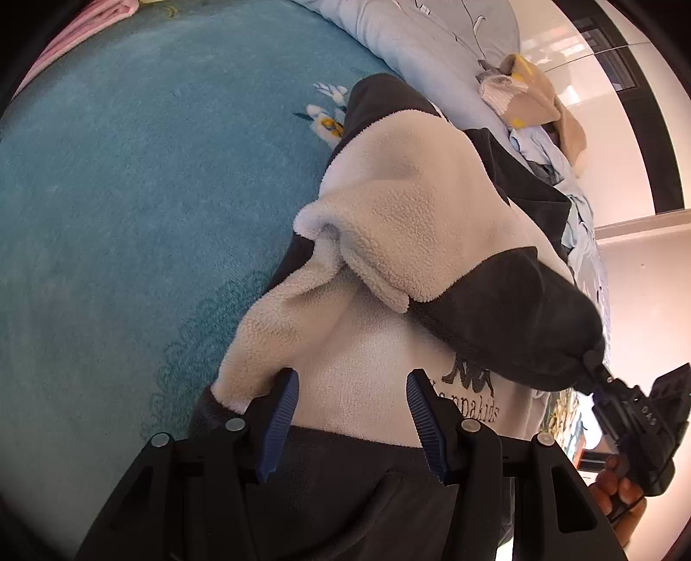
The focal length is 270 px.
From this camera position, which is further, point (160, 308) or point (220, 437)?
point (160, 308)

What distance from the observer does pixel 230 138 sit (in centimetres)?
13.2

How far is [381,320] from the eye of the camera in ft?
0.504

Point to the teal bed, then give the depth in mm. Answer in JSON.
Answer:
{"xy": [130, 216], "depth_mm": 100}

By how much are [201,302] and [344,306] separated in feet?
0.246

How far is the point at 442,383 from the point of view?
0.177m

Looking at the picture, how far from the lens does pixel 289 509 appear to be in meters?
0.114

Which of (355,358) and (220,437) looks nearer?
(220,437)

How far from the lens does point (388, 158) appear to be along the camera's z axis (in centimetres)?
11.6

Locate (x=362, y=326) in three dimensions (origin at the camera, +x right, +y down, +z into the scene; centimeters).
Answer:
(0.8, 1.3, 14.9)

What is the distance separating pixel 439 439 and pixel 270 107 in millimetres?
215

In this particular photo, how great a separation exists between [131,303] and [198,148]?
0.097 metres

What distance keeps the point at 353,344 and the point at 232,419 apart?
0.083 m

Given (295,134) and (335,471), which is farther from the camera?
(295,134)

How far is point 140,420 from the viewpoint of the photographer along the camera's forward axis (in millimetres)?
94

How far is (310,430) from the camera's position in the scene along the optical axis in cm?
13.1

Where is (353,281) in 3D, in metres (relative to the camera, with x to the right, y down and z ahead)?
(0.002, -0.012, 0.140)

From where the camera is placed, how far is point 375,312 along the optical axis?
15.2 centimetres

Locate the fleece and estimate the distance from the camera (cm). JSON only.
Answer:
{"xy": [402, 225], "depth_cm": 11.6}
